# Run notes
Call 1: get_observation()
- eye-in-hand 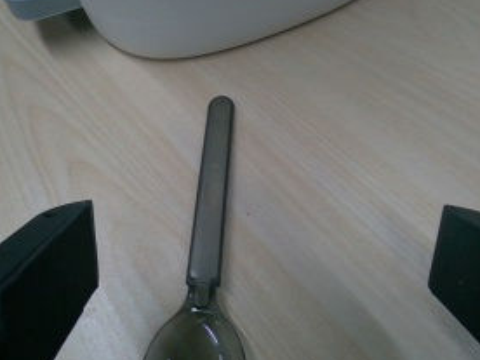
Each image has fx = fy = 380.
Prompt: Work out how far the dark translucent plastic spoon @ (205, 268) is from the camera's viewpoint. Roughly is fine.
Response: 5 inches

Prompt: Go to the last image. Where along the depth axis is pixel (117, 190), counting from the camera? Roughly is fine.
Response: 6 inches

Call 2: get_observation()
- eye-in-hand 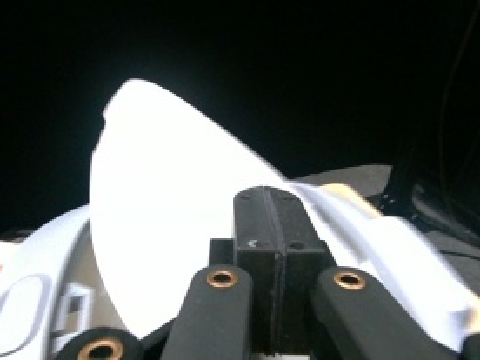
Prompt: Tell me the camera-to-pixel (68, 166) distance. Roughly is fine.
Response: 44 inches

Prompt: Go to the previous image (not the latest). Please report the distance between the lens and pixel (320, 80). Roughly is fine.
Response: 7 inches

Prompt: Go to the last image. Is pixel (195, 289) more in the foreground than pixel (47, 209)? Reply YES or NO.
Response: YES

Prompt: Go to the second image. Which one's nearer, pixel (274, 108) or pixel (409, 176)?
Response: pixel (274, 108)

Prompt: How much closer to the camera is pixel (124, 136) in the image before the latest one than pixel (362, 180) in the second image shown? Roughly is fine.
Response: 59 inches

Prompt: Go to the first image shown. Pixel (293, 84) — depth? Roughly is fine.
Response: 7 inches

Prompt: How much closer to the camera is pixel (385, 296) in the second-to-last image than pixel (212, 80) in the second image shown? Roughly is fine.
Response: 41 inches

